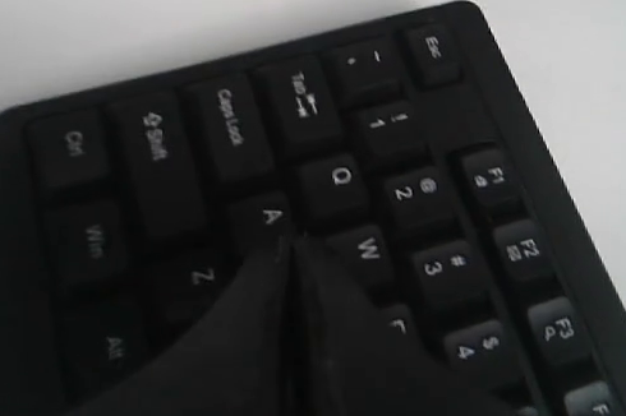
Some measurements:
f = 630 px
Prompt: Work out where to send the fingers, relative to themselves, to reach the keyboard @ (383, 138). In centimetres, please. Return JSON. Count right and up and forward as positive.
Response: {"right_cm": 2, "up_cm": 2, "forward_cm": 5}

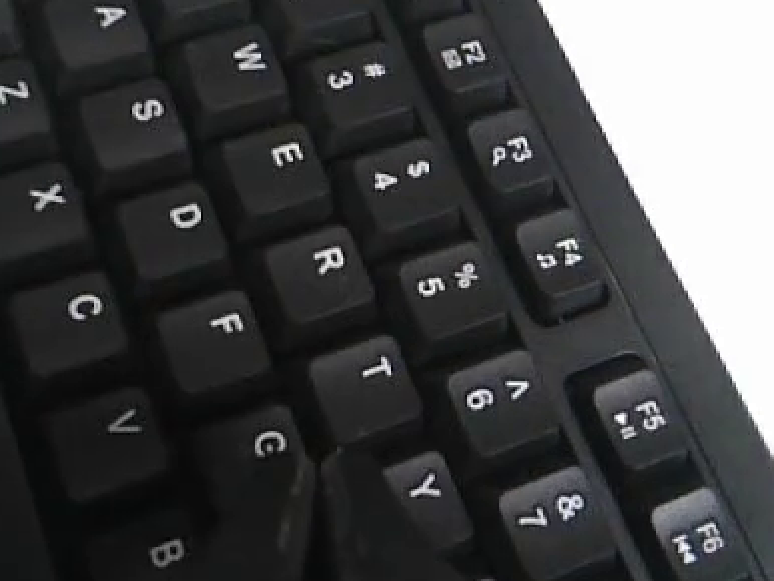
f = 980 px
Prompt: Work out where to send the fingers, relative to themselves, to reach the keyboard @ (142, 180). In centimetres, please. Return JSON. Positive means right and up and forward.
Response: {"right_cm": -3, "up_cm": 4, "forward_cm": 5}

